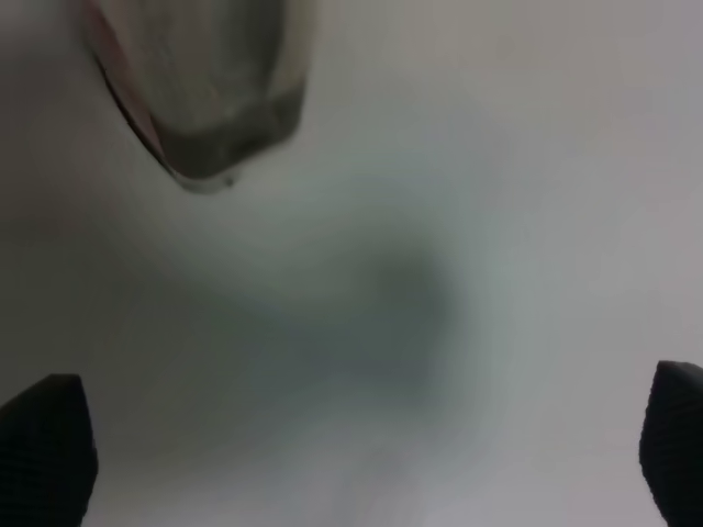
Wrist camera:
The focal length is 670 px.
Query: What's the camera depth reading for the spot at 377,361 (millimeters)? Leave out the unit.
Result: 170
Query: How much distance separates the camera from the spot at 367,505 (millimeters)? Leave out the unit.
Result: 162
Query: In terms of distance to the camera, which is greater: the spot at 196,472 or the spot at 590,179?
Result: spot at 590,179
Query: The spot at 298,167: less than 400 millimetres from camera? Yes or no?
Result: Yes
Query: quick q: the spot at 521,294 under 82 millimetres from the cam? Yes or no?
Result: No
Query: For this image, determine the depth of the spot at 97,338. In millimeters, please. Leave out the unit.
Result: 160
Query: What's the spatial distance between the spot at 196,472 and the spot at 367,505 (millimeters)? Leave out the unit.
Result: 41
